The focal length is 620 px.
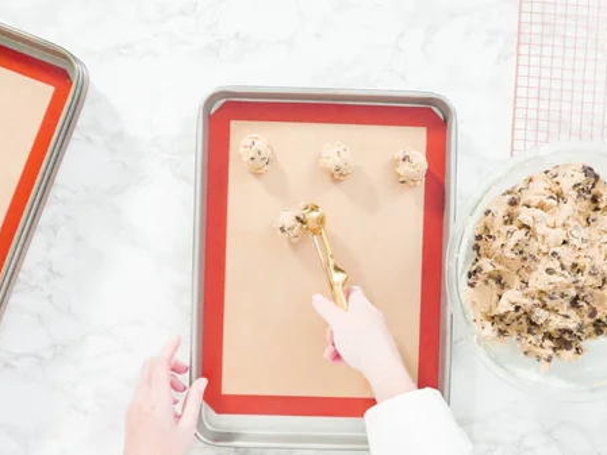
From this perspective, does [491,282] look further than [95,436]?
No

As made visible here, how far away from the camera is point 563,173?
75 centimetres

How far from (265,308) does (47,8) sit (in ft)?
1.91

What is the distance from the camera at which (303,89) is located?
2.94ft

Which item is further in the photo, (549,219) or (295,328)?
(295,328)

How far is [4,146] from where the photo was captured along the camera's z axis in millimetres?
963

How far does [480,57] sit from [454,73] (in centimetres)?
5

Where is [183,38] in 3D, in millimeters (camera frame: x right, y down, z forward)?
(-186, -294, 978)

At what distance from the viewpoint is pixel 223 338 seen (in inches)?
36.6

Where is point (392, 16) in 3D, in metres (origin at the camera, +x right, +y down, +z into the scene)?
(0.14, -0.33, 0.96)

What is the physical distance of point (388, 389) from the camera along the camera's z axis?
33.1 inches

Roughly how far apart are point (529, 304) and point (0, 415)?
0.82m

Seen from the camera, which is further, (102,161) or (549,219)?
(102,161)

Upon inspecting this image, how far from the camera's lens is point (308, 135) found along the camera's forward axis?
0.91 metres

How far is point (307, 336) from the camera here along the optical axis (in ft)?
3.03

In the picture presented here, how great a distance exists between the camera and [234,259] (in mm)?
923

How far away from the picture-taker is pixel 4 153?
0.96 meters

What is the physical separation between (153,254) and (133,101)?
24cm

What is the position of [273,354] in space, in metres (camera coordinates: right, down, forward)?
(-0.04, 0.19, 0.93)

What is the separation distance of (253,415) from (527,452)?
43 centimetres

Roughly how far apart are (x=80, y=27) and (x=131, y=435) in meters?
0.62
